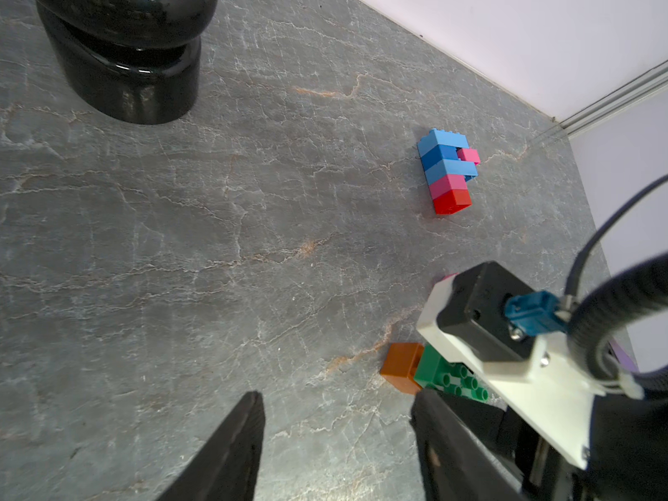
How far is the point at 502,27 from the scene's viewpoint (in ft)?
1.58

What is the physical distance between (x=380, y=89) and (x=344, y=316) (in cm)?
29.0

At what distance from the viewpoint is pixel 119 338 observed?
0.18 m

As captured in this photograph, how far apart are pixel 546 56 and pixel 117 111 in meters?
0.71

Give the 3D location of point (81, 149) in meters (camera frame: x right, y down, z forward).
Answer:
(-0.179, -0.067, 0.198)

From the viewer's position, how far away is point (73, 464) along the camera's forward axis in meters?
0.16

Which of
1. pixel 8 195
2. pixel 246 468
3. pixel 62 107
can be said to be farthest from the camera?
pixel 62 107

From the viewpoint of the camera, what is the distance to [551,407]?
12.6 cm

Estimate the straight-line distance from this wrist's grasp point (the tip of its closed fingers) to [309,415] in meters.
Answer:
0.15

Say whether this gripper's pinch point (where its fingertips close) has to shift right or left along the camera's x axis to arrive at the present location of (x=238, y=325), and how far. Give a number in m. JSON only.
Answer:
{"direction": "left", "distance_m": 0.074}

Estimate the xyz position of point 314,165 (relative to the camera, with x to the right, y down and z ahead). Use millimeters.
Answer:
(-20, -83, 292)

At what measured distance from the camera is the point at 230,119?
25.9 centimetres

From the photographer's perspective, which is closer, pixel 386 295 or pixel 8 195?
pixel 8 195

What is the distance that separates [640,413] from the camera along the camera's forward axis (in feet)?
0.38

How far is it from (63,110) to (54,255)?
0.327 feet

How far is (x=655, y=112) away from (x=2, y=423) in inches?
40.67

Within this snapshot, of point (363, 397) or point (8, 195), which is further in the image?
point (363, 397)

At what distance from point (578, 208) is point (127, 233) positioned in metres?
0.79

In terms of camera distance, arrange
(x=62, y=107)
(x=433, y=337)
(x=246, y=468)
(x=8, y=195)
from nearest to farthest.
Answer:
(x=246, y=468), (x=433, y=337), (x=8, y=195), (x=62, y=107)

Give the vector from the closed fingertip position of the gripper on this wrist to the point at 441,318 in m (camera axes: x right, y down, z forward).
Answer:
(0.048, -0.021, 0.032)

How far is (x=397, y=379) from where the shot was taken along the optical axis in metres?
0.25

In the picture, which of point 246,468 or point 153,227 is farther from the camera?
point 153,227

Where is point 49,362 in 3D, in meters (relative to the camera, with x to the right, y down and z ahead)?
(-0.167, 0.061, 0.165)

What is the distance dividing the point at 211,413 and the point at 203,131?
0.690ft

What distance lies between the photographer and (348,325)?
0.27 meters

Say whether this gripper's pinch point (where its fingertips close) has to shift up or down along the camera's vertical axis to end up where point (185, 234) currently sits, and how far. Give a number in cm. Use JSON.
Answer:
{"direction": "up", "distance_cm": 6.1}

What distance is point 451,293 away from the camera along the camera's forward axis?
0.430 ft
